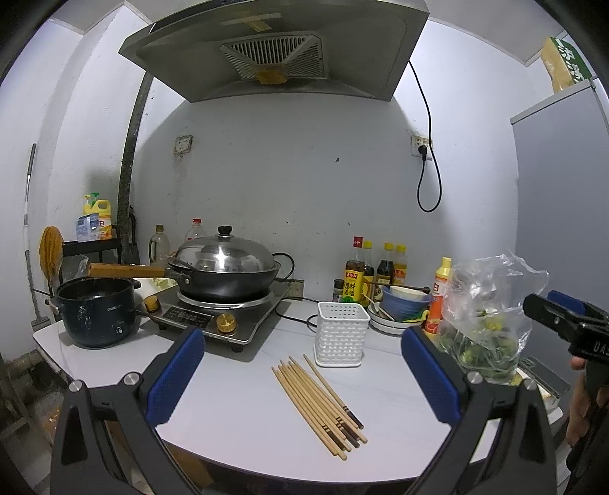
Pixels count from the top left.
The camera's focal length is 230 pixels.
Quick one: depth of the point at (274, 336)?
Answer: 0.580 m.
How far back from the lens is the point at (445, 273)?
Answer: 0.542 m.
I want to know how far the point at (294, 92) is from the camera.
Answer: 0.785 m.
Guess how far the point at (175, 161) is from the lens.
Answer: 0.893 m.
